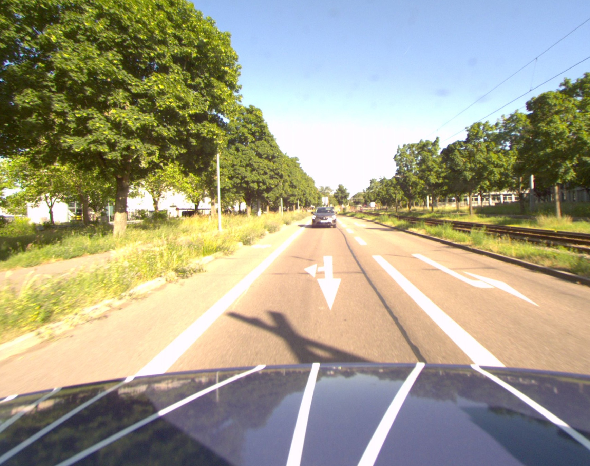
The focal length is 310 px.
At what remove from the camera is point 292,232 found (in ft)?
65.6

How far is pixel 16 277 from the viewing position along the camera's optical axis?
7.79m

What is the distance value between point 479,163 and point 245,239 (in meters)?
25.6

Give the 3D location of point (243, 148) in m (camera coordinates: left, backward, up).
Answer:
(5.56, -33.97, 9.40)

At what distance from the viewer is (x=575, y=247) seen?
11.5 meters

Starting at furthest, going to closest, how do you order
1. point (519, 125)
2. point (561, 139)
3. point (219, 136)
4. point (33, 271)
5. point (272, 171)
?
point (519, 125) → point (272, 171) → point (561, 139) → point (219, 136) → point (33, 271)

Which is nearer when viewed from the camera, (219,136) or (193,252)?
(193,252)

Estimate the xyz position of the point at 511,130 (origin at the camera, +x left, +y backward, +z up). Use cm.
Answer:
(-2924, -3874, 1375)

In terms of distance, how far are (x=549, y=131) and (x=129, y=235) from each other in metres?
22.2

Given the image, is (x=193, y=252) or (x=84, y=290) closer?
(x=84, y=290)

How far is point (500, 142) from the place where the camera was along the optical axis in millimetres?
40635

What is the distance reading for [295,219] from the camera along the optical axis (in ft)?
97.2

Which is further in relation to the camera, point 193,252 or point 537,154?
point 537,154

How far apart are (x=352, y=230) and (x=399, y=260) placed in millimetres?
10701

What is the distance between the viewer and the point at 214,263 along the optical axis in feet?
31.5

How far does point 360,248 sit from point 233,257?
484 centimetres

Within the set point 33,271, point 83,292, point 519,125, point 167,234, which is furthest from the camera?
point 519,125

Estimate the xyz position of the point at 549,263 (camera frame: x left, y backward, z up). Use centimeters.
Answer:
(-607, -703, -73)

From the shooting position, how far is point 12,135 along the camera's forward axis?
1423cm

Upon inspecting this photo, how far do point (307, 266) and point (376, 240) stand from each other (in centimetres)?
641

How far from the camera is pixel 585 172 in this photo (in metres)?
26.8

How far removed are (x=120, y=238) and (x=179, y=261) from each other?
6.63 m

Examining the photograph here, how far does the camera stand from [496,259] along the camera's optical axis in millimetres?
8189
